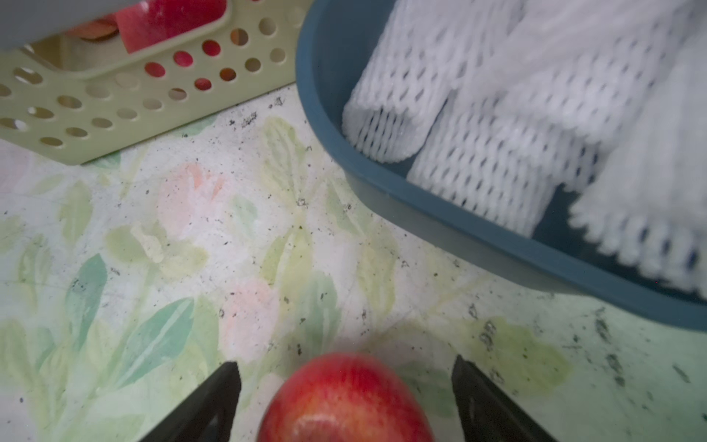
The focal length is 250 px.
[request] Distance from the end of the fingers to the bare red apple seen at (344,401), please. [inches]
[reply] It measures 0.6 in.
